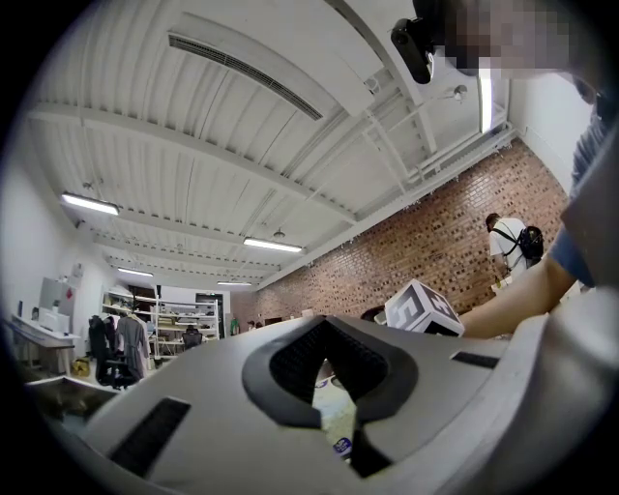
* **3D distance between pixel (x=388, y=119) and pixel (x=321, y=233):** 239.3 centimeters
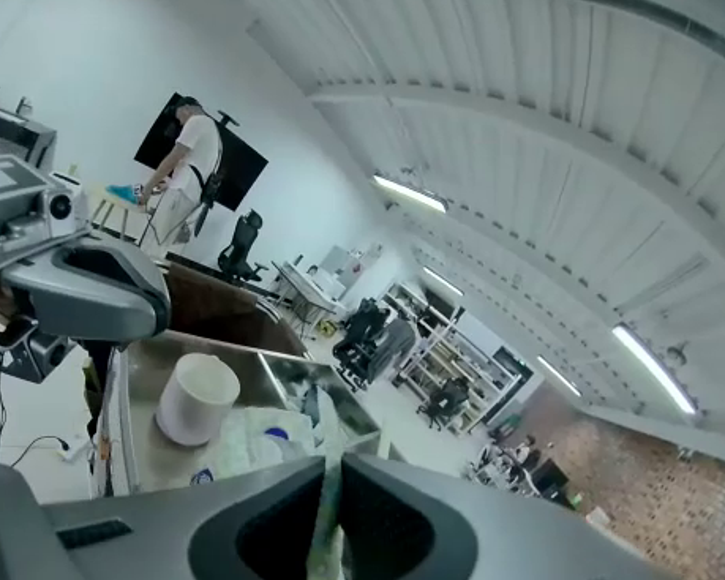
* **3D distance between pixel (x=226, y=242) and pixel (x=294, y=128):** 164.5 centimeters
